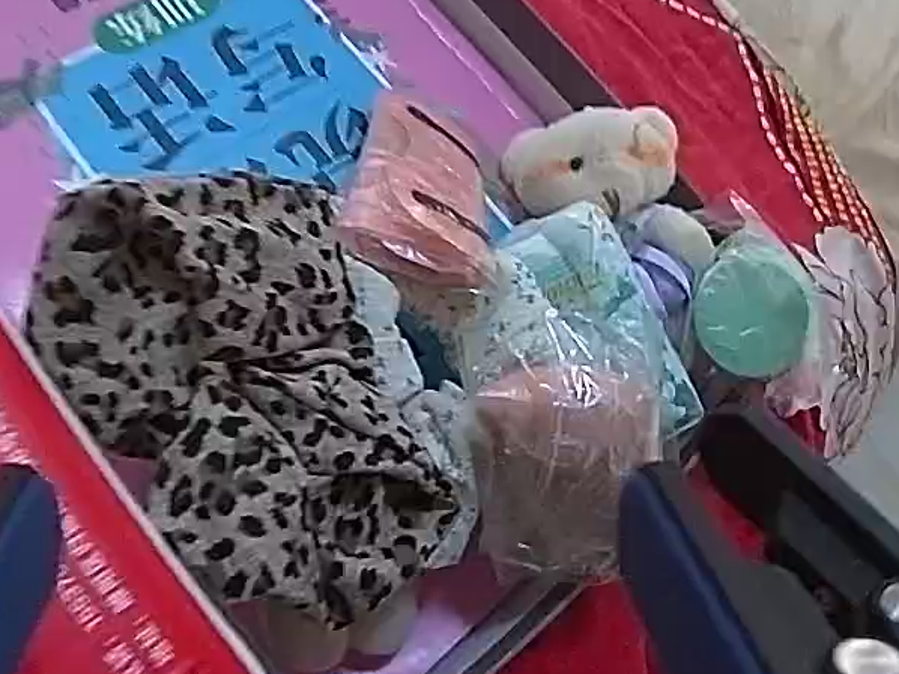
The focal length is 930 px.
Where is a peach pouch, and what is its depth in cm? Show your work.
Pixel: (417, 190)
Edges: (355, 170), (486, 215)
Size in pixels = sqrt((486 - 355)^2 + (215 - 170)^2) = 139 px
Real size ≈ 4.1 cm
Depth = focal length * real size / size in pixels = 930 * 4.1 / 139 = 27.4 cm
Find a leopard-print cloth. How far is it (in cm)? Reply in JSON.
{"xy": [236, 370], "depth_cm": 20.8}
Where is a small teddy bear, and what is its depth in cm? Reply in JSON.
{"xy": [590, 152], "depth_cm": 30.7}
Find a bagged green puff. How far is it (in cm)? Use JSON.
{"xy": [755, 303], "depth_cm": 25.8}
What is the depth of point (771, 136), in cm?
39.4
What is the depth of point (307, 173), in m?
0.309
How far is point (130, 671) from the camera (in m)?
0.154
